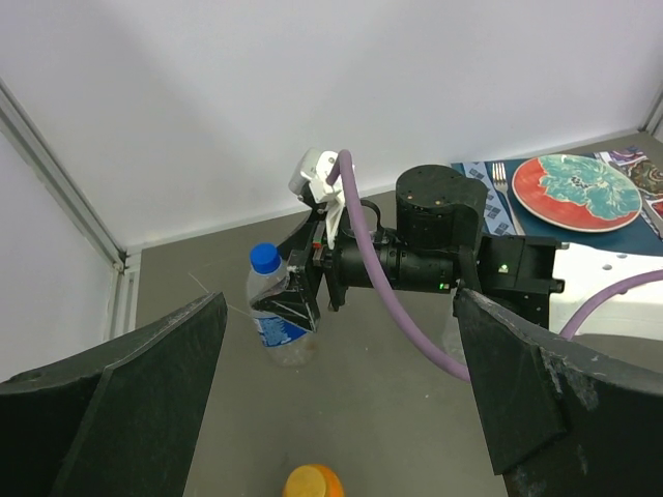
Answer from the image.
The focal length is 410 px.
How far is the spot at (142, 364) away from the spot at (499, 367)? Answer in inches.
Approximately 3.7 inches
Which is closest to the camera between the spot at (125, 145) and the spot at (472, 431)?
The spot at (472, 431)
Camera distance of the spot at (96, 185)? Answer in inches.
Approximately 27.5 inches
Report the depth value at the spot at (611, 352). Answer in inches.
Approximately 21.9 inches
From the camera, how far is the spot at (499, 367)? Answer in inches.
Approximately 4.4 inches
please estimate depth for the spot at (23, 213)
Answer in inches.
Approximately 22.3 inches
